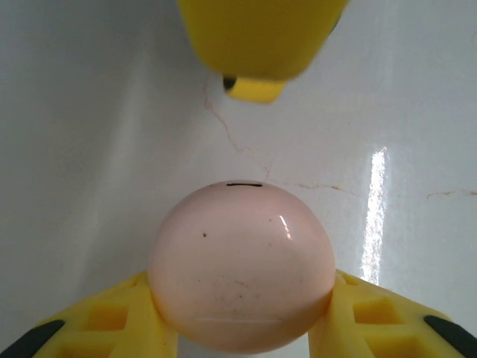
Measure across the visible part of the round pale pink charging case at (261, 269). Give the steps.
Real size ≈ 4.6 cm
Endpoints: (152, 250), (333, 283)
Apparent size = √((333 − 152)² + (283 − 250)²) = 184 px
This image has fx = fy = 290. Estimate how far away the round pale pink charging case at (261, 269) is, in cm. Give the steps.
Depth = focal length × real size / apparent size = 290 × 4.6 / 184 = 7.2 cm
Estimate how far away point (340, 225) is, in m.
0.141
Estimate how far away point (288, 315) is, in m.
0.069
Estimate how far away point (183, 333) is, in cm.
7.3
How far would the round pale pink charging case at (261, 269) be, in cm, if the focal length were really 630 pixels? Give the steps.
Depth = focal length × real size / apparent size = 630 × 4.6 / 184 = 15.8 cm
